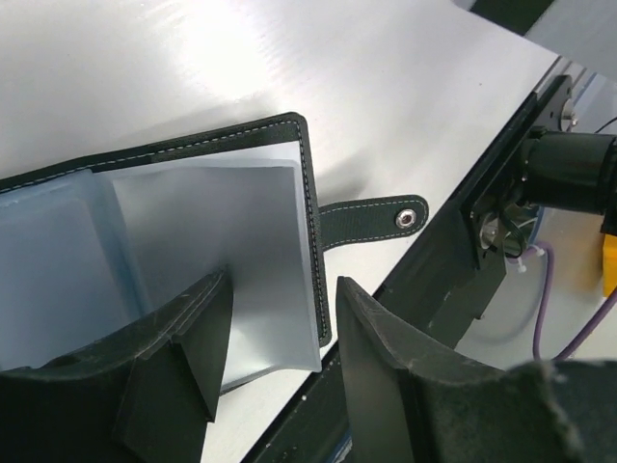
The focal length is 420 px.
Determine how far the end effector tips are from the card holder at pixel <49, 253>. Roughly is fine. Use a full sentence.

Distance from the claw tips to the card holder at pixel <49, 253> is estimated at 7 cm.

